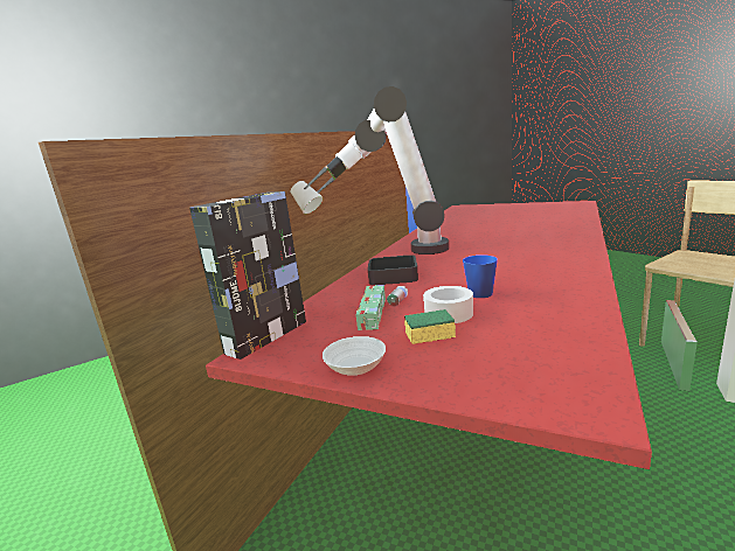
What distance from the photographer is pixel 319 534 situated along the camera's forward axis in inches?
53.73

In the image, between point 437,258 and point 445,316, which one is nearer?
point 445,316

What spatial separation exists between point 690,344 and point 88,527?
2.52 meters

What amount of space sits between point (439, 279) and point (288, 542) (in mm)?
1000

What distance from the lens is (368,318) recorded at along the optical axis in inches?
34.90

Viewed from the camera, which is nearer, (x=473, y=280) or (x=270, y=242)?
(x=270, y=242)

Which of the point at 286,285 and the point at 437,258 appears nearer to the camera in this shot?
the point at 286,285

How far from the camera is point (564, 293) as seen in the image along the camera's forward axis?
3.195ft

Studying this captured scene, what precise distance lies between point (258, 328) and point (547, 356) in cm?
55.9

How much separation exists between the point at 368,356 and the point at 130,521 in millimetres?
1355

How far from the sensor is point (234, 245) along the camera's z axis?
2.584 ft

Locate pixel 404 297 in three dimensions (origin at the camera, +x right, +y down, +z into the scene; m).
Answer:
(0.094, 0.055, 1.032)

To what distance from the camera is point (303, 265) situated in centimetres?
159.5

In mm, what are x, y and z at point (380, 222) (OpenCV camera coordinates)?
(70, -286, 2211)

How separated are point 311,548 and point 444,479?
0.53 metres

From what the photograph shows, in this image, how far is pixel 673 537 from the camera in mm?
1225

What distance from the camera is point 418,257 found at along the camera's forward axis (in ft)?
4.63

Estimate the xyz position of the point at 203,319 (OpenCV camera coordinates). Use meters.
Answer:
(-0.467, 0.125, 1.174)

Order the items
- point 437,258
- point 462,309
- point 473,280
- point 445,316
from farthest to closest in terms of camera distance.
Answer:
point 437,258 → point 473,280 → point 462,309 → point 445,316

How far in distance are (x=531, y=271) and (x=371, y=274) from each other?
45.0 cm

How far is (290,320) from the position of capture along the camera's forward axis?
0.93 m

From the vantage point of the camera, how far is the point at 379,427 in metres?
1.85

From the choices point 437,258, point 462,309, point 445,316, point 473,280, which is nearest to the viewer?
point 445,316
